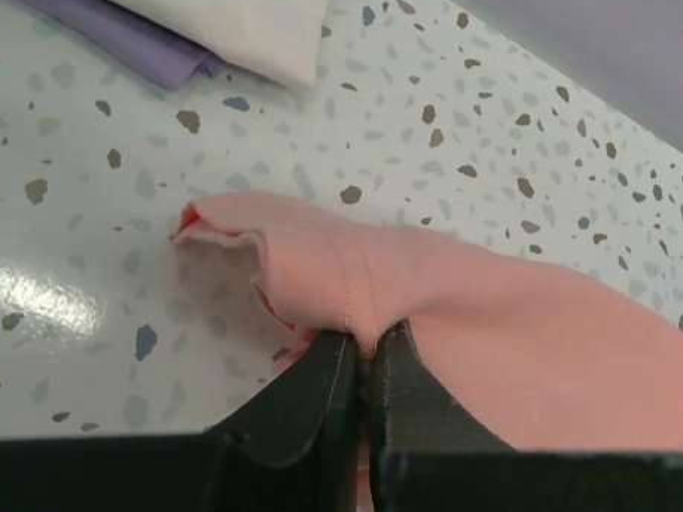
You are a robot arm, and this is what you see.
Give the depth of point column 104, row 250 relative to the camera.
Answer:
385 millimetres
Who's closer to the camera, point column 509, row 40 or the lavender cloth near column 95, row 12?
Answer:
The lavender cloth near column 95, row 12
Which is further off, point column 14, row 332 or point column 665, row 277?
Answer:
Point column 665, row 277
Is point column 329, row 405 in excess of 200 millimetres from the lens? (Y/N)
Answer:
N
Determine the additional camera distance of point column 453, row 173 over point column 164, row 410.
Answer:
119 millimetres
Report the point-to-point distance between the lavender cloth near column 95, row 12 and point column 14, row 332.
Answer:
208 millimetres
